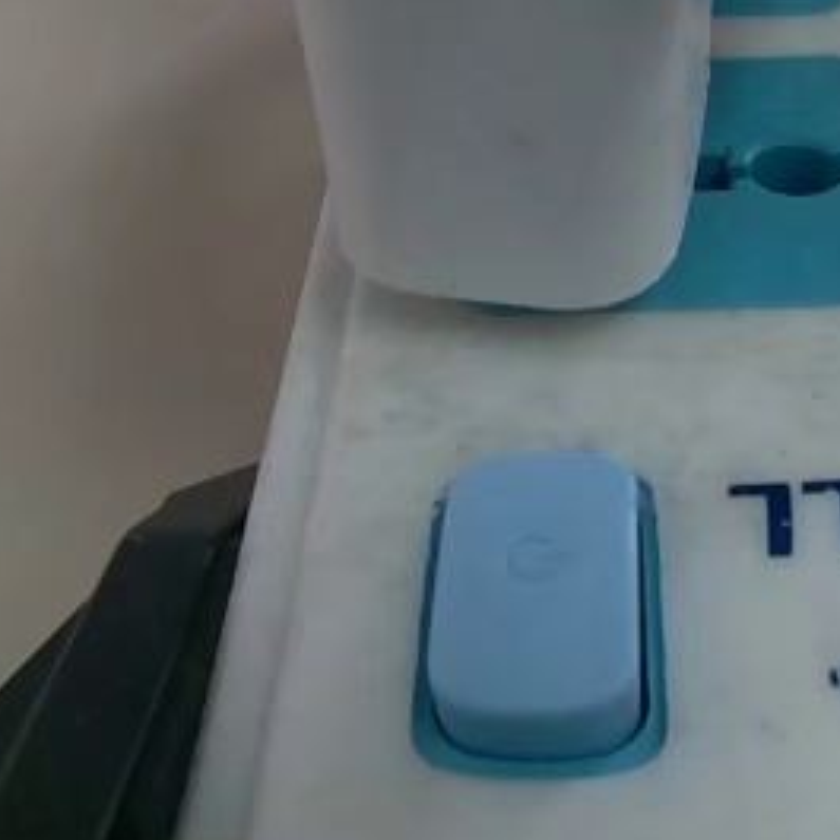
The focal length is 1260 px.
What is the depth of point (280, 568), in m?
0.074
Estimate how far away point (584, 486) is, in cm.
7.2
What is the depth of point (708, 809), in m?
0.062
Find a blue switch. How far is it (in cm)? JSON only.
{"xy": [540, 683], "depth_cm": 6.3}
